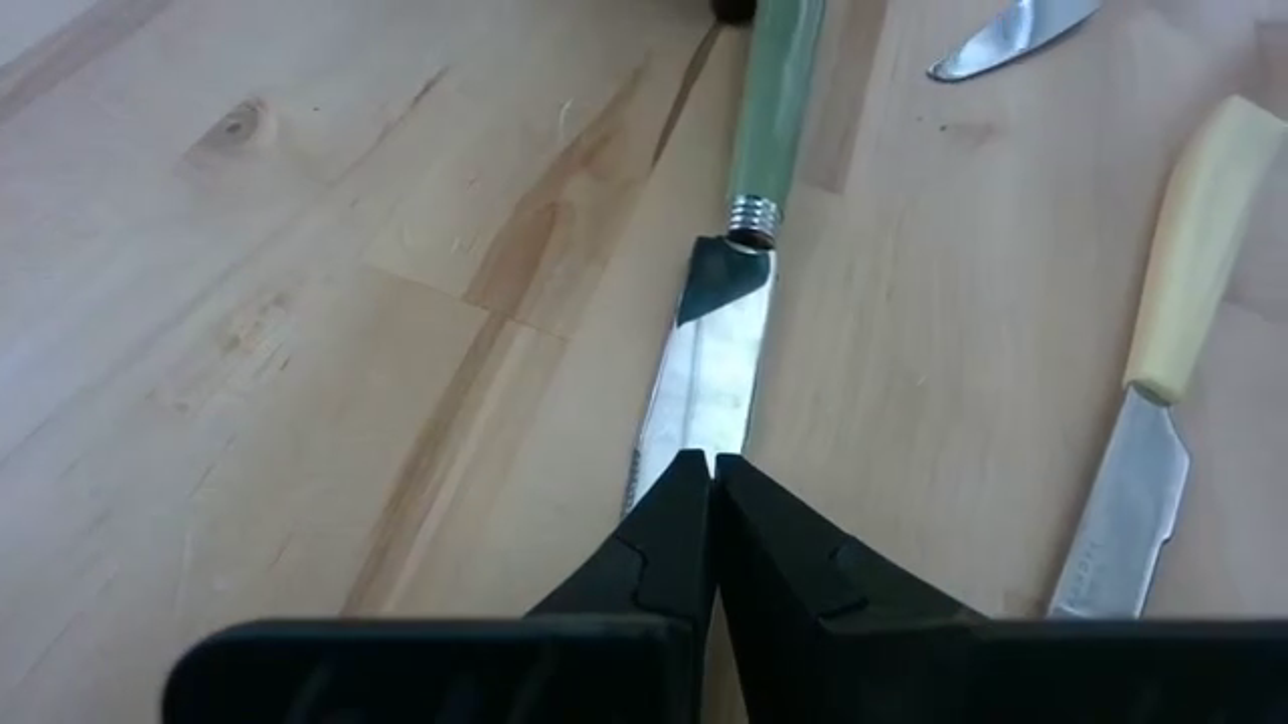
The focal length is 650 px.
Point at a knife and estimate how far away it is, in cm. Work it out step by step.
Location: (705, 385)
Endpoints: (695, 247), (776, 269)
Apparent size = sqrt((776 - 695)**2 + (269 - 247)**2) = 84 px
Actual size ~ 1.3 cm
Distance from the camera = focal length * actual size / apparent size = 650 * 1.3 / 84 = 10.1 cm
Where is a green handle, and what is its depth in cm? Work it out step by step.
Location: (793, 39)
Endpoints: (745, 94), (806, 105)
Apparent size = sqrt((806 - 745)**2 + (105 - 94)**2) = 62 px
Actual size ~ 1.1 cm
Distance from the camera = focal length * actual size / apparent size = 650 * 1.1 / 62 = 11.5 cm
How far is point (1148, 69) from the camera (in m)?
0.141
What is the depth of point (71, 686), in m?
0.071
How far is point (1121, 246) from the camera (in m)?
0.123
